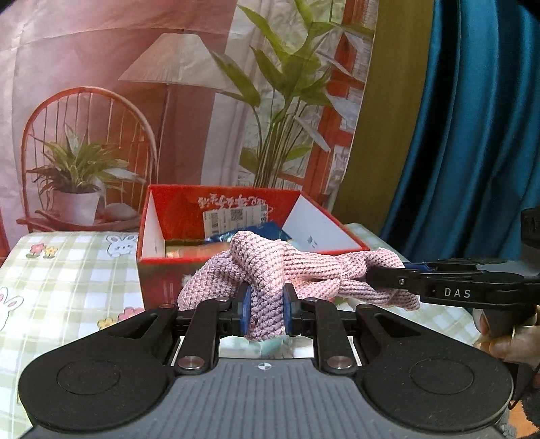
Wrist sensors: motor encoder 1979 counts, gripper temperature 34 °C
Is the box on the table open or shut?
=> The box is open at the top.
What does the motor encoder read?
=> The motor encoder reads 1979 counts.
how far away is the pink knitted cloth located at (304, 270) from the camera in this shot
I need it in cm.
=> Around 16.0 cm.
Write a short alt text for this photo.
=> A black gripper holds a crumpled pink and white cloth in front of an open box on a checked tablecloth.
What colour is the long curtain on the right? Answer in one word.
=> Blue
